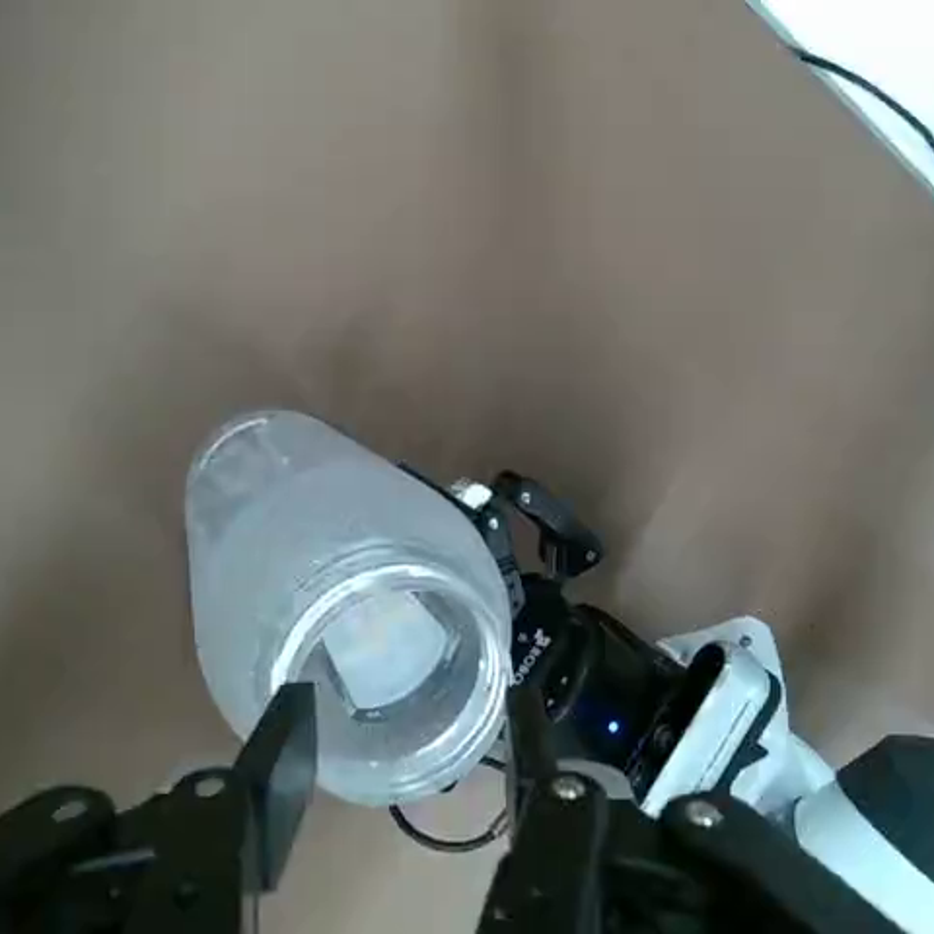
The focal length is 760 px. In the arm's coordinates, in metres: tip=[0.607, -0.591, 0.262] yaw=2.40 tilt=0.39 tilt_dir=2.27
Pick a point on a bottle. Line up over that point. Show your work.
Bottle: pixel (343, 578)
Where the gripper would land: (356, 639)
Offset right in the picture ≈ -0.005 m
Offset up in the picture ≈ 0.020 m
Picture right, in the arm's axes = (cos(yaw), sin(yaw)) = (cos(2.40), sin(2.40)) = (-0.737, 0.675)
Picture up, in the arm's axes = (-sin(yaw), cos(yaw)) = (-0.675, -0.737)
Move = offset right × picture right + offset up × picture up = -0.005 × (-0.737, 0.675) + 0.020 × (-0.675, -0.737) = (-0.010, -0.018) m
New position = tip + move = (0.607, -0.591) + (-0.010, -0.018) = (0.597, -0.609) m
Length of the move = √((-0.010)² + (-0.018)²) = 0.021 m
Already lined up (within 0.02 m)? 0.021 ≥ 0.02, so no
